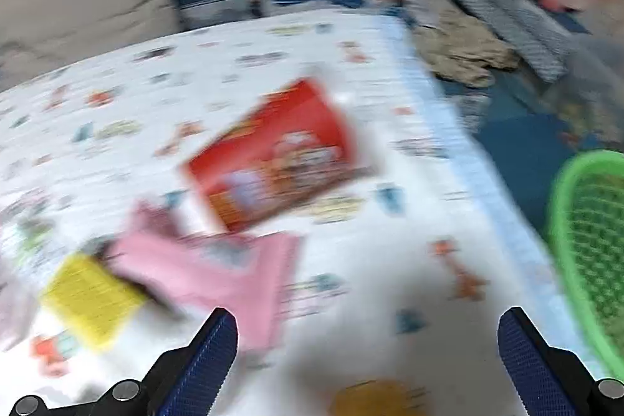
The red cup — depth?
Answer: Approximately 23.2 cm
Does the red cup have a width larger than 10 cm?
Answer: Nope
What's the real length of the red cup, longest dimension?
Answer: Approximately 10.3 cm
